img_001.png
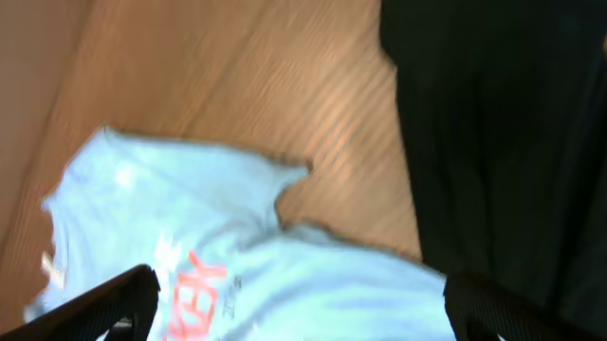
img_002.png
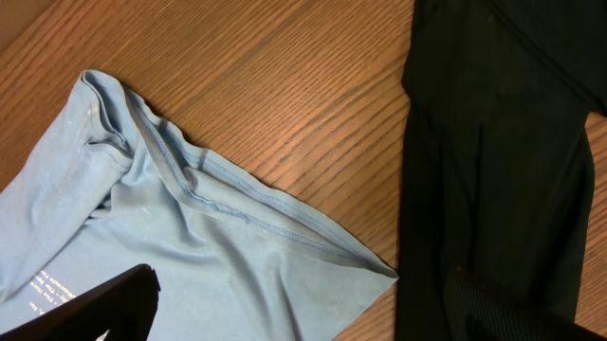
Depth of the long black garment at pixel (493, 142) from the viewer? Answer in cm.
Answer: 25.0
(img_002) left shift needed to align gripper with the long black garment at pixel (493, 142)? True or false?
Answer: False
